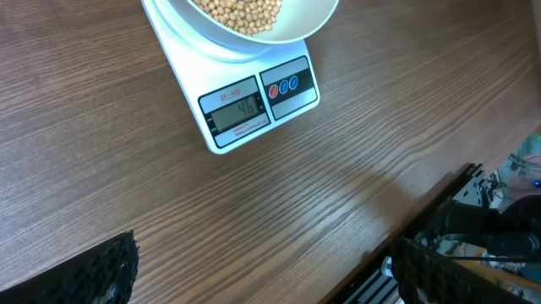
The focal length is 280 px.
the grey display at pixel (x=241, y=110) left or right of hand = Left.
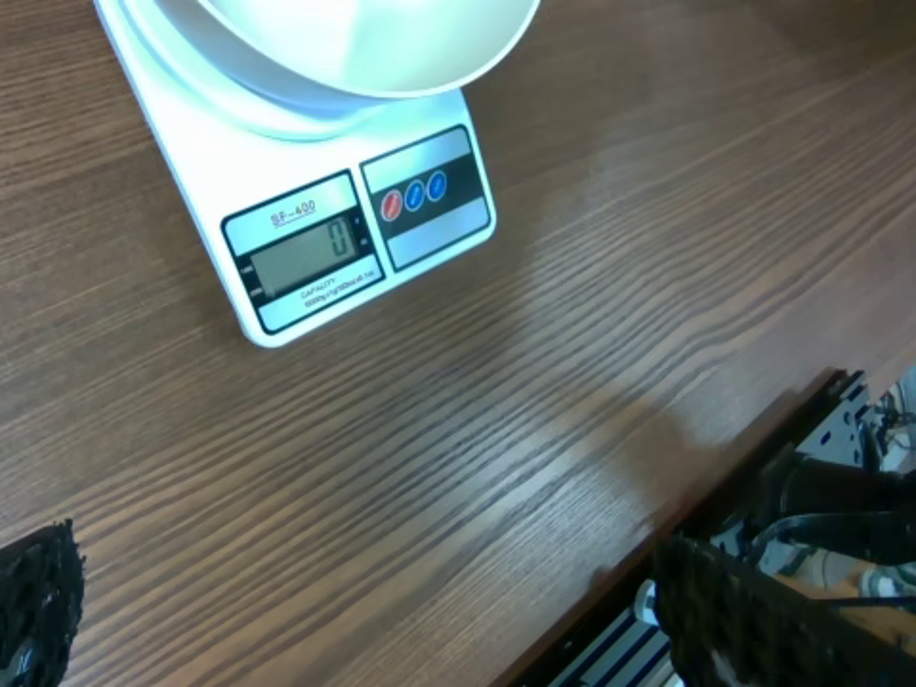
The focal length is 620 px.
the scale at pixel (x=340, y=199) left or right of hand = Left.
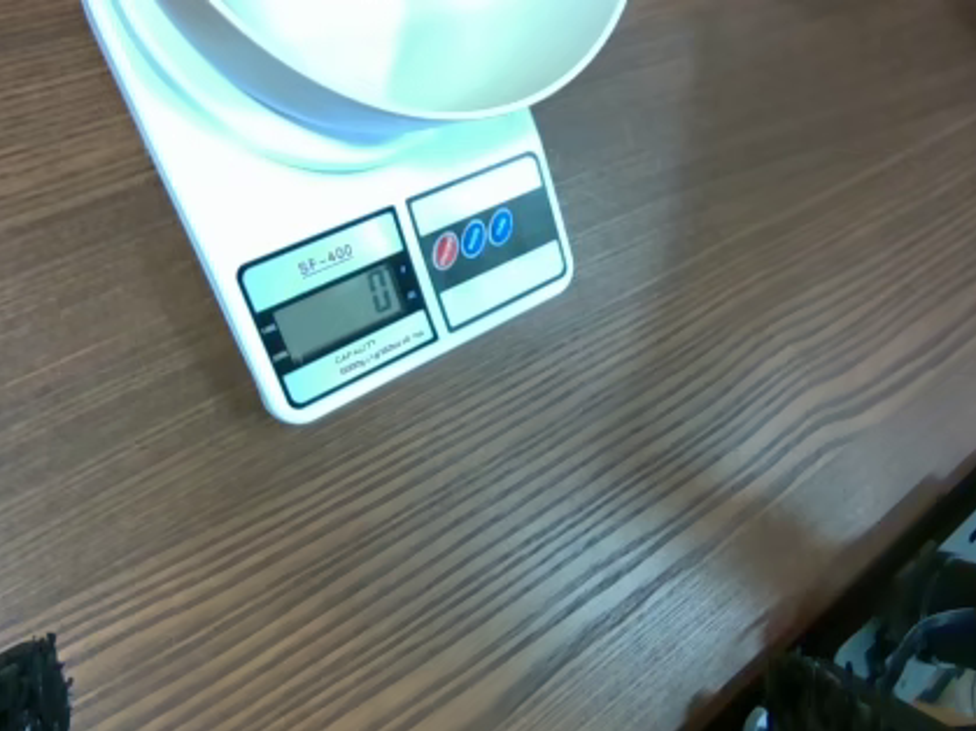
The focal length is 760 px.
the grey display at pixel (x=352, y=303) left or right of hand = Left.
